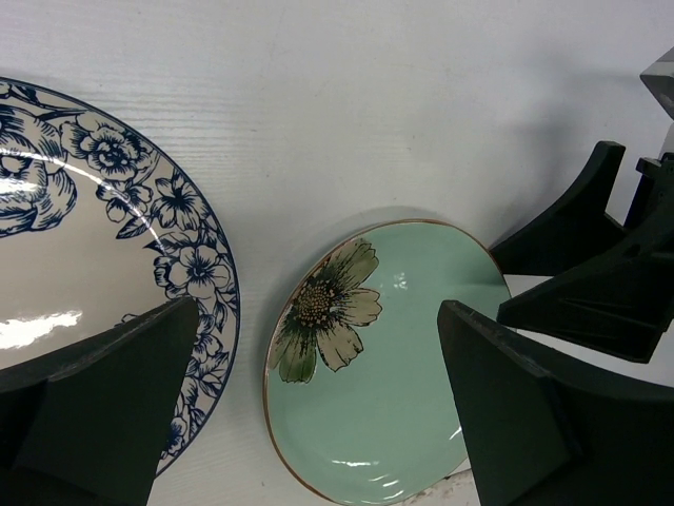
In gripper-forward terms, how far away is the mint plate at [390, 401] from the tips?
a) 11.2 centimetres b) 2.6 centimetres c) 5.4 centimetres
b

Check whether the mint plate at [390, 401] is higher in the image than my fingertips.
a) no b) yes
a

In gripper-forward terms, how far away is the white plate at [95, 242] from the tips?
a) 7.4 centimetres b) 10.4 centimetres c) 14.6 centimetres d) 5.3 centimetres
d

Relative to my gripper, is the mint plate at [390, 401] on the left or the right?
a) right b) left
a

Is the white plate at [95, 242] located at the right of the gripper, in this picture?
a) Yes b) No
b

